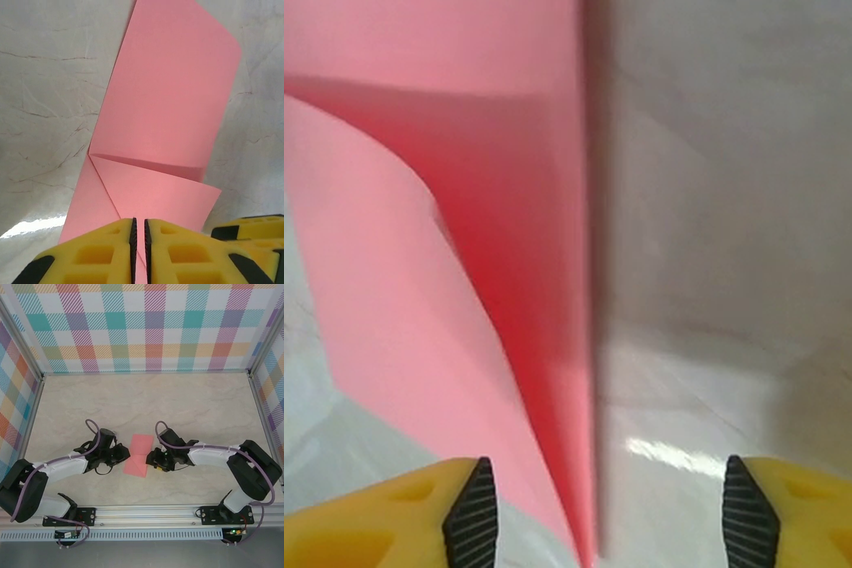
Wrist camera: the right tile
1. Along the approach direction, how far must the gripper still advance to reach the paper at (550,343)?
About 1.3 inches.
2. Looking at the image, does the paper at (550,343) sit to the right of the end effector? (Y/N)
N
